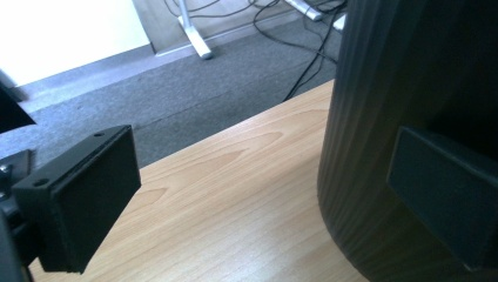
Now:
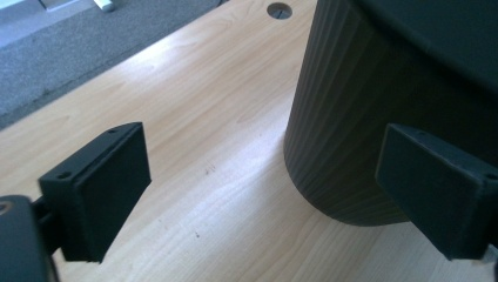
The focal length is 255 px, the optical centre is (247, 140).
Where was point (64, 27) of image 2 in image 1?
[165, 70]
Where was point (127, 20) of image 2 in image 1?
[221, 68]
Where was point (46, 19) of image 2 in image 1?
[153, 62]
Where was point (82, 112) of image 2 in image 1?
[183, 185]
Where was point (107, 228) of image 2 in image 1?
on the gripper
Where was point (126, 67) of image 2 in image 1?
[245, 130]
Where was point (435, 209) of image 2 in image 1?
on the gripper
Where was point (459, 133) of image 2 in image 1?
moved
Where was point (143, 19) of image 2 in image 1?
[237, 68]
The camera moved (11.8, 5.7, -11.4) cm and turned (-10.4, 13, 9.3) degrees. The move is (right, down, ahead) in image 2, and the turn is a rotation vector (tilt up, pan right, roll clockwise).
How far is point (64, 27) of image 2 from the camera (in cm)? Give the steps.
In image 1: (165, 70)
Lens distortion: small
Without the rotation = (165, 70) rotated by (10.4, -13, -9.3) degrees = (69, 28)
Parallax in x = 69 − 64 = 5 px, too small to triangulate
Depth by eye ≈ 128.7 cm
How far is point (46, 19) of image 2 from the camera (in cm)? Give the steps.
In image 1: (153, 62)
Lens distortion: small
Without the rotation = (153, 62) rotated by (10.4, -13, -9.3) degrees = (50, 19)
Parallax in x = 50 − 46 = 4 px, too small to triangulate
Depth by eye ≈ 130.5 cm
